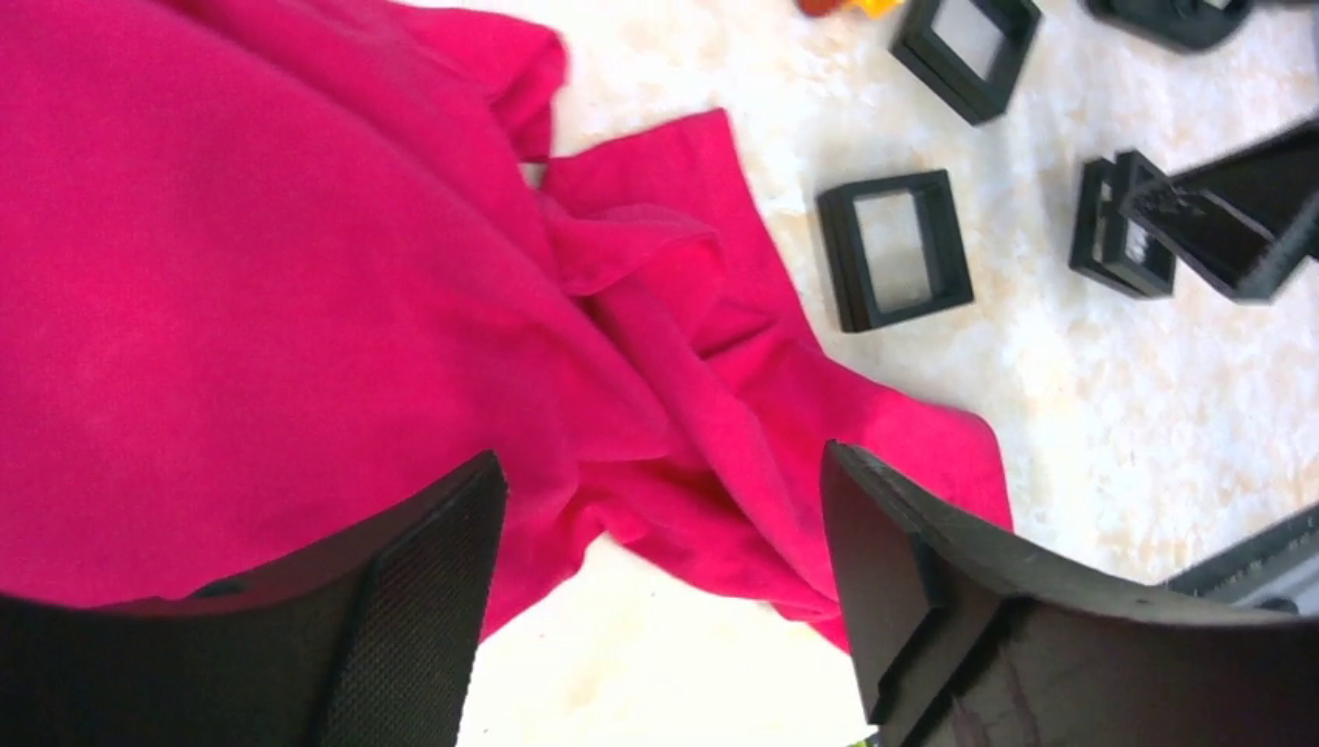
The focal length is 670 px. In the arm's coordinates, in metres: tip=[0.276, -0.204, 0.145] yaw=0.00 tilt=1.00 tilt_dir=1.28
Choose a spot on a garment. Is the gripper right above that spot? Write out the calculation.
Garment: pixel (313, 312)
Where the gripper would land: (574, 447)
Gap right in the picture ~ -0.078 m
Gap up in the picture ~ 0.040 m
Picture right, in the arm's axes = (cos(yaw), sin(yaw)) = (cos(0.00), sin(0.00)) = (1.000, 0.000)
Picture up, in the arm's axes = (-sin(yaw), cos(yaw)) = (0.000, 1.000)
Move = gap right * picture right + gap up * picture up = -0.078 * (1.000, 0.000) + 0.040 * (0.000, 1.000) = (-0.078, 0.040) m
Goal = tip + move = (0.276, -0.204) + (-0.078, 0.040) = (0.198, -0.164) m
Length of the move = sqrt((-0.078)**2 + 0.040**2) = 0.088 m
Lined up (within 0.02 m)? 0.088 >= 0.02, so no
